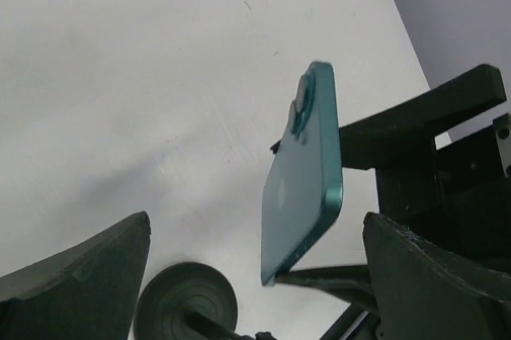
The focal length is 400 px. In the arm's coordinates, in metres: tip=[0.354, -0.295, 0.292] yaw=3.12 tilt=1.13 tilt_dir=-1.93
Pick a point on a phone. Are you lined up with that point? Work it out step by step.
Phone: at (304, 186)
Where the gripper would land if lowered straight down: (95, 226)
Error right in the image: about 0.024 m
Error up in the image: about 0.015 m
Image right, in the arm's axes = (cos(yaw), sin(yaw)) = (cos(3.12), sin(3.12)) = (-1.000, 0.022)
Image up, in the arm's axes = (-sin(yaw), cos(yaw)) = (-0.022, -1.000)
Move = error right * image right + error up * image up = 0.024 * (-1.000, 0.022) + 0.015 * (-0.022, -1.000) = (-0.024, -0.014) m
Target = tip + move = (0.354, -0.295) + (-0.024, -0.014) = (0.330, -0.309) m
Length of the move = sqrt((-0.024)^2 + (-0.014)^2) = 0.028 m
Lined up (within 0.02 m)? 0.028 >= 0.02, so no
